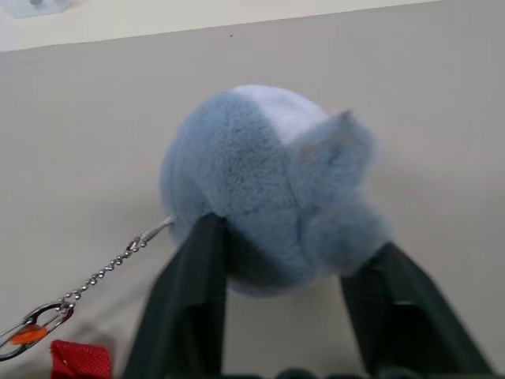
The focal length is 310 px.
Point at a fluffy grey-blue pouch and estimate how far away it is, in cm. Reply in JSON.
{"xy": [258, 158], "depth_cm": 8.0}
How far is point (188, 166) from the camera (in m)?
0.10
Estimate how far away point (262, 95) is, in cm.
9.5
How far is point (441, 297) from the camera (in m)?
0.07
